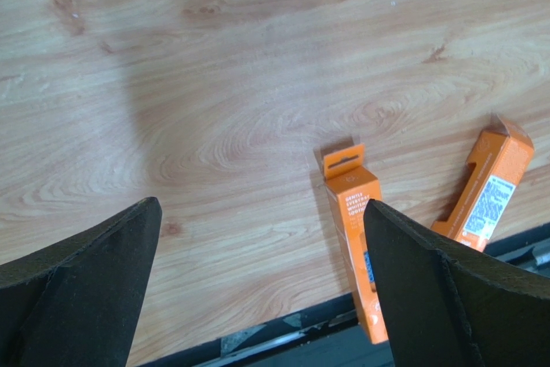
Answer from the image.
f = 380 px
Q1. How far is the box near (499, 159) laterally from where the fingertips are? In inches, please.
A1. 8.0in right

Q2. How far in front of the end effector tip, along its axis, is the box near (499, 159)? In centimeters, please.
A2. 12.8cm

